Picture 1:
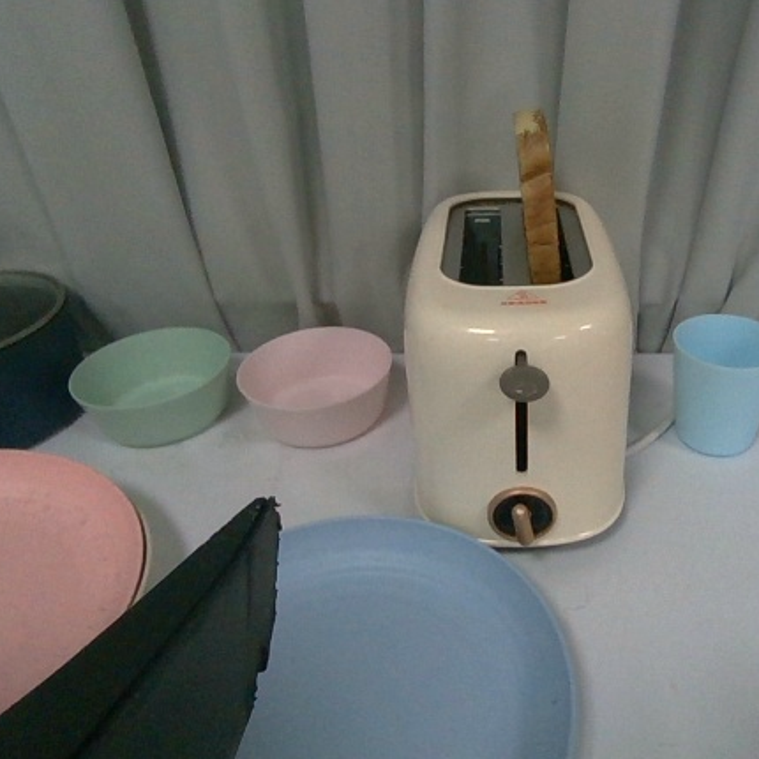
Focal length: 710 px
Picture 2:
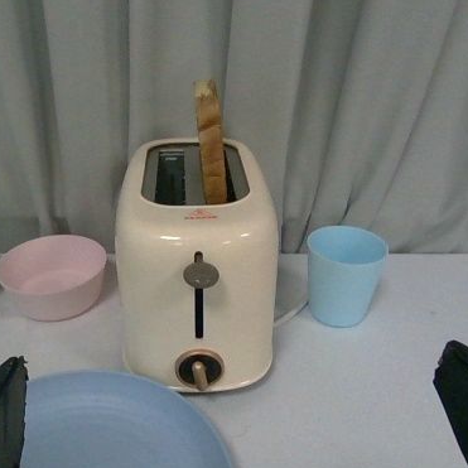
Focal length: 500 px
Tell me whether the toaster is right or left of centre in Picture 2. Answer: left
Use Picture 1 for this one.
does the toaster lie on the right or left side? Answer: right
